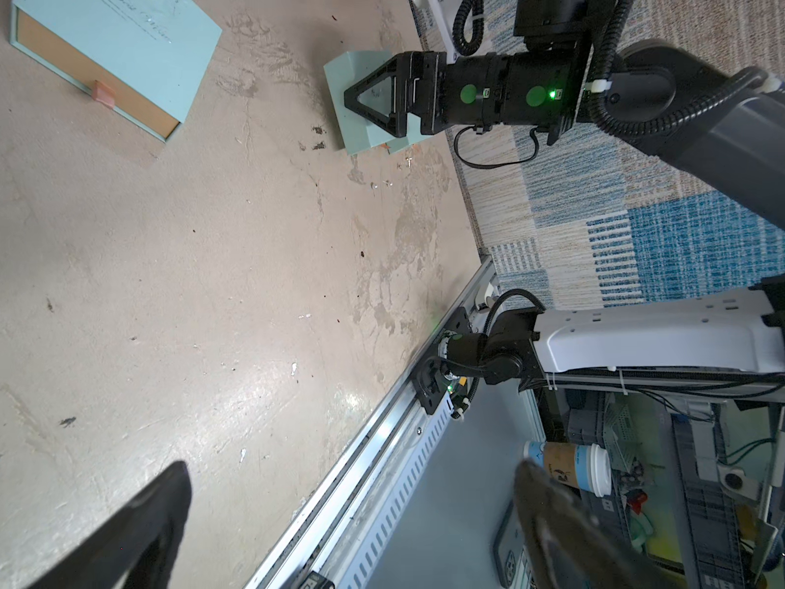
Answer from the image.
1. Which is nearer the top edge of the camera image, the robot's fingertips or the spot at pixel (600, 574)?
The robot's fingertips.
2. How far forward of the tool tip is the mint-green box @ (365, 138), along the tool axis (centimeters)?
33.6 centimeters.
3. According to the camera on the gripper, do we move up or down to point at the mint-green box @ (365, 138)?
Up.
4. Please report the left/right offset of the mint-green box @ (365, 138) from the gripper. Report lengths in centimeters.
Right 1.2 centimeters.
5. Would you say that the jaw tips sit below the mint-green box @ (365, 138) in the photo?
Yes.
